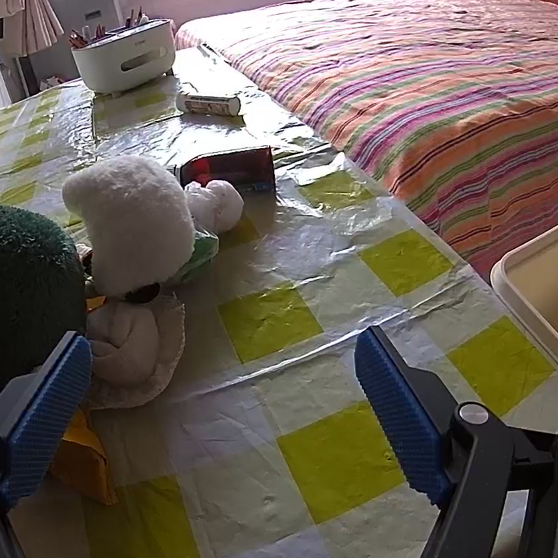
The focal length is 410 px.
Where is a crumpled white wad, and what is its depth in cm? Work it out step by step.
Pixel: (219, 202)
Endpoints: (207, 183), (226, 231)
Span in pixels = √((226 − 207)² + (231 − 183)²) = 52 px
Real span ≈ 4.1 cm
Depth = focal length × real span ÷ span in pixels = 410 × 4.1 ÷ 52 = 32.3 cm
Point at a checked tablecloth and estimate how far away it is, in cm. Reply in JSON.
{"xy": [289, 470], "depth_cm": 17.9}
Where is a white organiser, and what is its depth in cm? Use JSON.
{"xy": [127, 62], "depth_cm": 74.6}
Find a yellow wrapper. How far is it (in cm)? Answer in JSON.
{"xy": [84, 458], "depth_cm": 17.5}
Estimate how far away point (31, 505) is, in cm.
17.4
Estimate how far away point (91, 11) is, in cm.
186.9
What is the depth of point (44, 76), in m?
2.036
